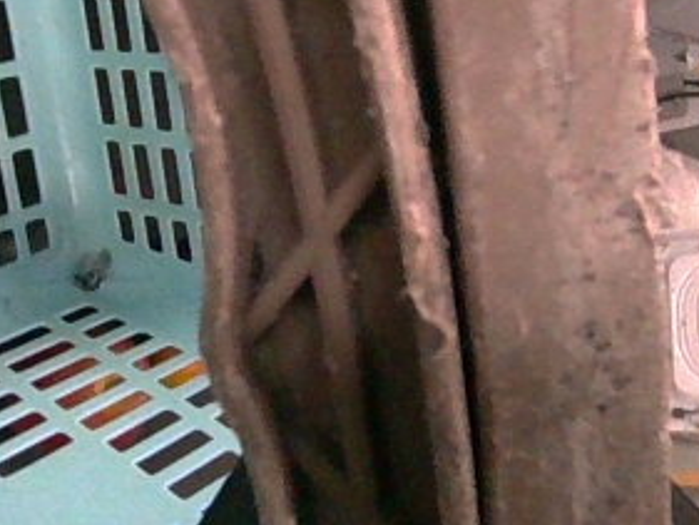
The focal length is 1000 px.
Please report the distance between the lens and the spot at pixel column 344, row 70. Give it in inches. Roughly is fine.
The spot at pixel column 344, row 70 sits about 3 inches away.
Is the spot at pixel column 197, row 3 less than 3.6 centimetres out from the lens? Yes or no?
no
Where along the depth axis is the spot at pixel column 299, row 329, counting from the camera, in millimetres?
Estimated at 77 millimetres.
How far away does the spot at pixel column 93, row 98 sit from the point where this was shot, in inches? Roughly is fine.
Somewhere near 14 inches.
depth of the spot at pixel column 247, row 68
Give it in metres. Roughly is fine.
Close to 0.08 metres.
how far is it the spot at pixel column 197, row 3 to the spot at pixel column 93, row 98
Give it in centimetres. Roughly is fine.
Roughly 31 centimetres.
